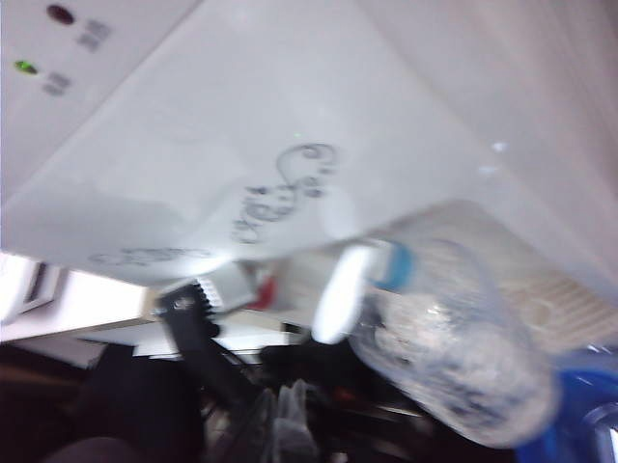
Input: I need to line up with the vertical switch at (341,292). How far sideways in millimetres?
Output: right: 19 mm
Input: How far must you still advance to be level with the vertical switch at (341,292) in millimetres?
Output: about 94 mm
